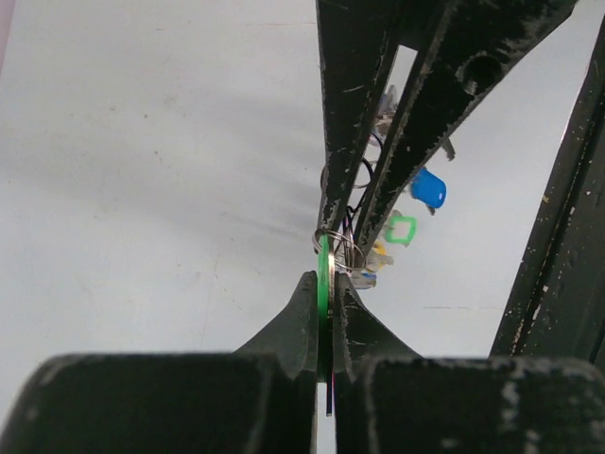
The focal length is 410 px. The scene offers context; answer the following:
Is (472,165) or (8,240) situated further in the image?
(8,240)

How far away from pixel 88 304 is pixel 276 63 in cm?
38.5

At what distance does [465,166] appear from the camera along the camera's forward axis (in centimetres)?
39.0

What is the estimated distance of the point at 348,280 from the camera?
128 mm

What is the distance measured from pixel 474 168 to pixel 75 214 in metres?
0.492

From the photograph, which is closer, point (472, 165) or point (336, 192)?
point (336, 192)

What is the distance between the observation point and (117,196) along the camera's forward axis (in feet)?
1.725

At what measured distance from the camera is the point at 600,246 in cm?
34.9

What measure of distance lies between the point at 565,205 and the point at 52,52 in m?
0.641

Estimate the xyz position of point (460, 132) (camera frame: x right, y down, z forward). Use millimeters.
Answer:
(157, -93, 391)

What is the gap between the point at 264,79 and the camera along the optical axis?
458mm

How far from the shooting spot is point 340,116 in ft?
0.336

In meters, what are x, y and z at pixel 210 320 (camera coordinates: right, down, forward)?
(-0.107, 0.109, 0.485)

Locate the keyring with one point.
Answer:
(330, 272)

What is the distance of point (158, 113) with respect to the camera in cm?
50.4

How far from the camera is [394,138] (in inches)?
4.02

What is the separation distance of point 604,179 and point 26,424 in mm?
437

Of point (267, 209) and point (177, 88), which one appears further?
point (177, 88)
